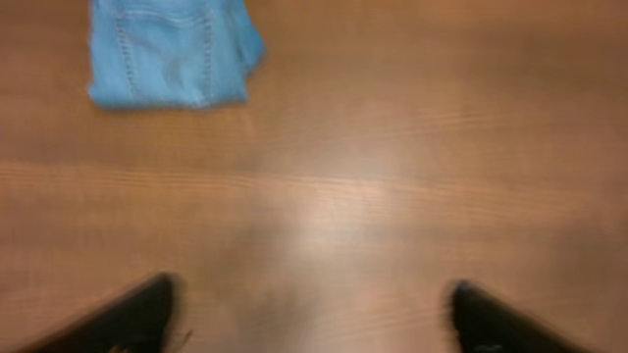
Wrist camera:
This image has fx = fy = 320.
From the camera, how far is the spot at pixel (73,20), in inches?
It's roughly 19.4 in from the lens.
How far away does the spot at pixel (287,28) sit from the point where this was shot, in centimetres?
The camera is 52.2 cm from the spot at pixel (287,28).
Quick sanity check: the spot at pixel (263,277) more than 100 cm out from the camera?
no
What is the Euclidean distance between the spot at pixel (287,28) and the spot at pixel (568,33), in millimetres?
Straight line: 504 mm.
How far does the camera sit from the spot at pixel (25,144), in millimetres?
The depth is 447 mm.
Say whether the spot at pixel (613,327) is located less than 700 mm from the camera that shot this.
yes
